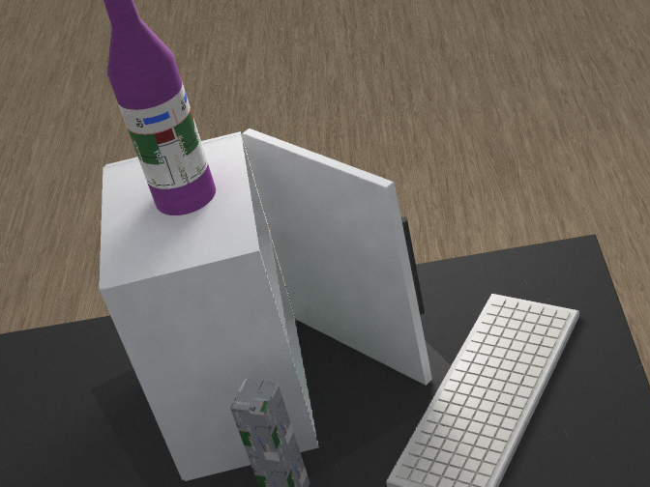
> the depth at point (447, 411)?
roughly 1.41 m
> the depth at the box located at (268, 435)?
roughly 1.26 m
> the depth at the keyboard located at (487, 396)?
roughly 1.42 m
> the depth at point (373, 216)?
roughly 1.32 m
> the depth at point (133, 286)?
roughly 1.22 m
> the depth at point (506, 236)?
roughly 2.69 m
